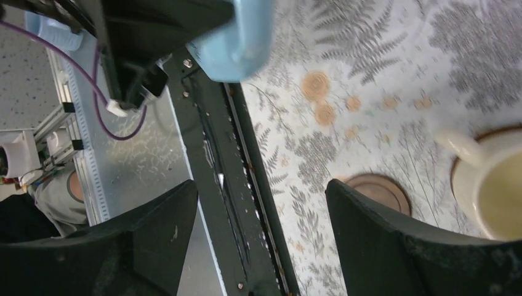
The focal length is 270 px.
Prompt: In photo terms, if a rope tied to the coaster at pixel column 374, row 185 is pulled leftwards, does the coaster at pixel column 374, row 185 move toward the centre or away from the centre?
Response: Toward the centre.

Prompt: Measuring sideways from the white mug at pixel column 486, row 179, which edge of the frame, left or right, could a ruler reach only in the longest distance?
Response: Left.

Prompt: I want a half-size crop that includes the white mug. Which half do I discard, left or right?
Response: Left.

